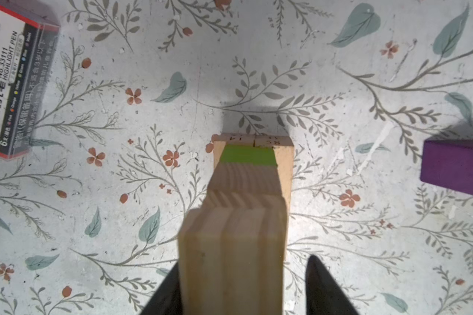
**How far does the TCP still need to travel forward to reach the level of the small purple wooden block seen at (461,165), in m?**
0.072 m from the fingertips.

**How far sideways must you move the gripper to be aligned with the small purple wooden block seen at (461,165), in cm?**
Maybe 14.0 cm to the right.

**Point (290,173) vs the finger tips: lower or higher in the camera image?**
Point (290,173) is higher in the camera image.

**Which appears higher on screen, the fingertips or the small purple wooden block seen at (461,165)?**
The small purple wooden block seen at (461,165) is higher in the 2D image.

